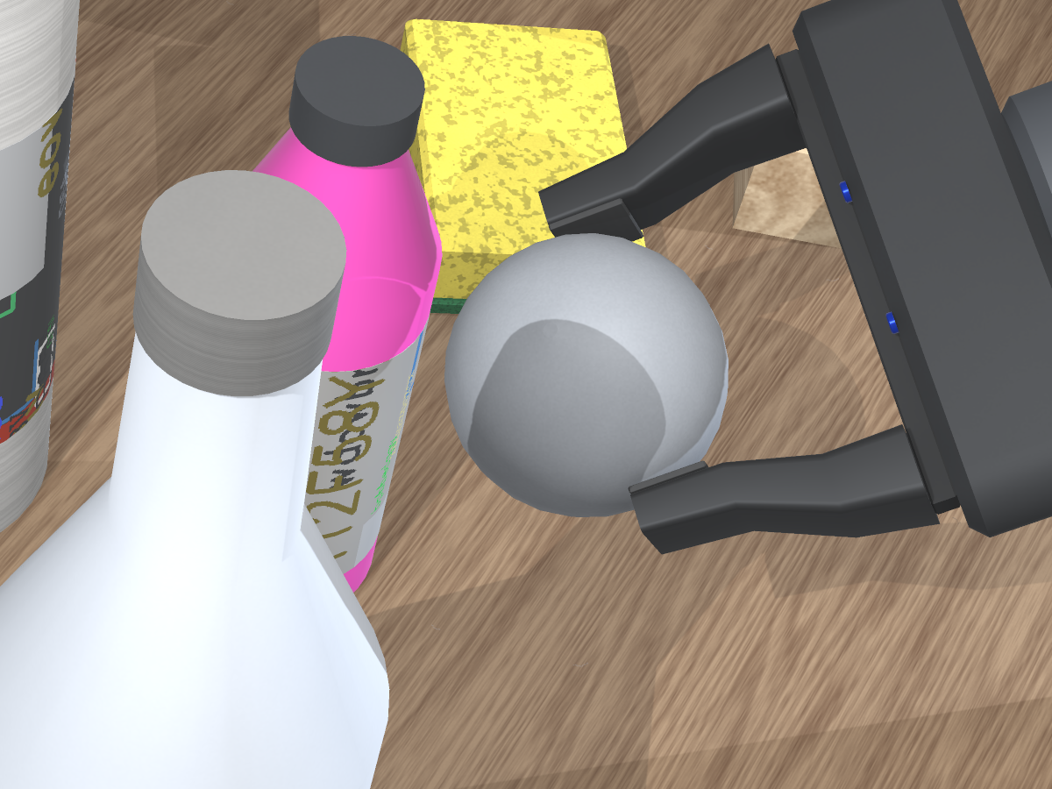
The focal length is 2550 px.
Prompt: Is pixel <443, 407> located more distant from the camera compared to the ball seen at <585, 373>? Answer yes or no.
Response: yes

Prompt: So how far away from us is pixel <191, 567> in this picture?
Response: 16.0 inches

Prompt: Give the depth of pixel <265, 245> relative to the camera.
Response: 14.7 inches

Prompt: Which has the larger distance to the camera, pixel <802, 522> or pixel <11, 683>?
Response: pixel <802, 522>

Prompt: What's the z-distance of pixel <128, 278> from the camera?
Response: 30.3 inches

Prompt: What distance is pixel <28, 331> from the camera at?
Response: 25.4 inches

